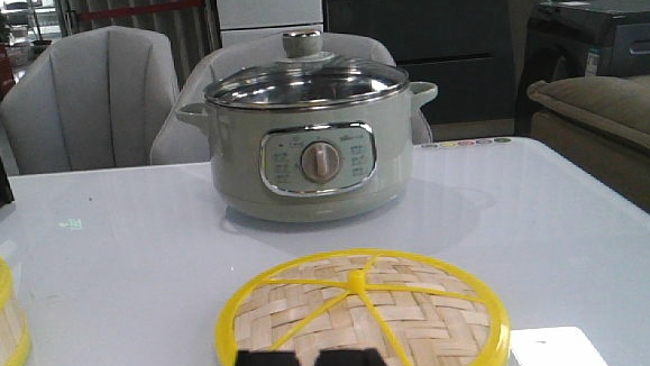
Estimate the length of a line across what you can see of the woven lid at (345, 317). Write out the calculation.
Actual span ≈ 21.7 cm
Endpoints: (237, 292), (507, 356)
Span in the image = √((507 - 237)² + (356 - 292)²) = 277 px
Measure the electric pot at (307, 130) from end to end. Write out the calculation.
Actual span ≈ 25.8 cm
Endpoints: (205, 88), (407, 179)
Span in the image = √((407 - 205)² + (179 - 88)²) = 222 px
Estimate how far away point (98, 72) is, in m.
1.55
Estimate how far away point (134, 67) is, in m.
1.50
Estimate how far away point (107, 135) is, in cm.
158.9
